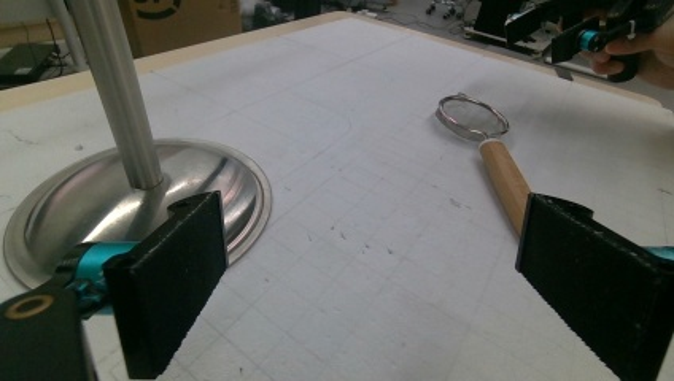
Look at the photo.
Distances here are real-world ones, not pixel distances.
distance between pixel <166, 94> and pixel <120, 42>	203 mm
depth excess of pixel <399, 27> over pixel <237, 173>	421 mm
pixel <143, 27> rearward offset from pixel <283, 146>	948 mm
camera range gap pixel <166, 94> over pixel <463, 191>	74 mm
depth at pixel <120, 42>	163 mm
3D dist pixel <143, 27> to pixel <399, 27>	1045 mm
